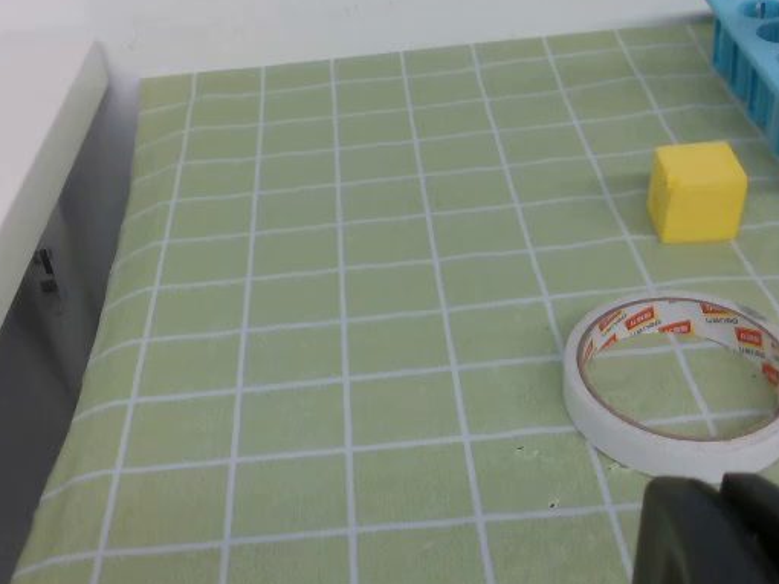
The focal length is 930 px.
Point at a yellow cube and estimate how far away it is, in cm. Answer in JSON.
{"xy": [697, 191], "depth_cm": 45.4}
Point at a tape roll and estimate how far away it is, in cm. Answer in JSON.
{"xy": [639, 447], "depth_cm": 36.0}
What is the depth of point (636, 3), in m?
0.659
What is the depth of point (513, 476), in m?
0.372
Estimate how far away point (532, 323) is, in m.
0.440
